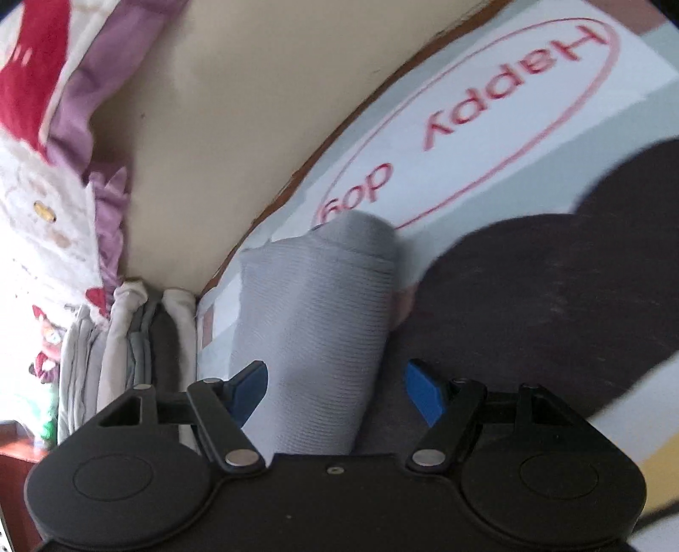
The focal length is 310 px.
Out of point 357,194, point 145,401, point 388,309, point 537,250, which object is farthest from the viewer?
point 357,194

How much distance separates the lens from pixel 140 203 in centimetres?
34.2

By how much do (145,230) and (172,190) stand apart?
99 millimetres

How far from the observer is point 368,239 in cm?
15.4

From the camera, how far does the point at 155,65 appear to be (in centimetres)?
18.8

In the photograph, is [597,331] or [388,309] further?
[388,309]

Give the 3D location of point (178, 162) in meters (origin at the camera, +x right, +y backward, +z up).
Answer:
(-0.171, -0.299, 0.147)

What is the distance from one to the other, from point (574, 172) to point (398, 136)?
0.128 meters

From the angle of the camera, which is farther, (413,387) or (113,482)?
(413,387)

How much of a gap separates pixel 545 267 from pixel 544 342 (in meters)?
0.031

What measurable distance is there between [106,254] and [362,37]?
0.458 metres

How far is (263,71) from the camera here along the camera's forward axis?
0.219m

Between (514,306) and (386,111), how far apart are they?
17.9 centimetres

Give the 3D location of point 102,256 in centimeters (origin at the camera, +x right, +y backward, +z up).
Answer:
(-36.3, -40.4, 6.3)

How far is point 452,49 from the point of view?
6.43 inches

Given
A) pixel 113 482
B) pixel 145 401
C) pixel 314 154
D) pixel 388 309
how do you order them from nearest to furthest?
pixel 113 482
pixel 145 401
pixel 388 309
pixel 314 154

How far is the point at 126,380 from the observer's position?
444 millimetres

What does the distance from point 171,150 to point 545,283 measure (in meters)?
0.346

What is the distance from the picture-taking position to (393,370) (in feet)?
0.543

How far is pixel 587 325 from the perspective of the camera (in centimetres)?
9.1

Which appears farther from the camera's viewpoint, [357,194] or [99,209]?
[99,209]

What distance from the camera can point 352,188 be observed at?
0.230 metres

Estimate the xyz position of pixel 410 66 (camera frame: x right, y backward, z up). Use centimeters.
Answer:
(6.2, -20.0, 18.4)
